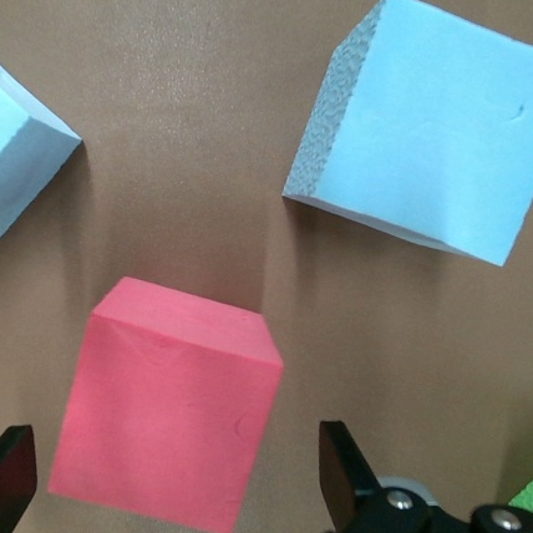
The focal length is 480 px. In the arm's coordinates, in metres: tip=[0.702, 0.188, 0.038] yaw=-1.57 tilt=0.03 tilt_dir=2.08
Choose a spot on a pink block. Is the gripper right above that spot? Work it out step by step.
Pink block: at (177, 377)
Spot straight below the gripper: (177, 431)
Error right in the image ≈ 0.002 m
Error up in the image ≈ 0.026 m
Image right, in the arm's axes = (cos(yaw), sin(yaw)) = (cos(-1.57), sin(-1.57)) = (0.001, -1.000)
Image up, in the arm's axes = (-sin(yaw), cos(yaw)) = (1.000, 0.001)
Move = error right × image right + error up × image up = 0.002 × (0.001, -1.000) + 0.026 × (1.000, 0.001) = (0.026, -0.002) m
New position = tip + move = (0.702, 0.188) + (0.026, -0.002) = (0.728, 0.186) m
Length of the move = √(0.026² + (-0.002)²) = 0.026 m
Lined up (within 0.02 m)? 0.026 ≥ 0.02, so no
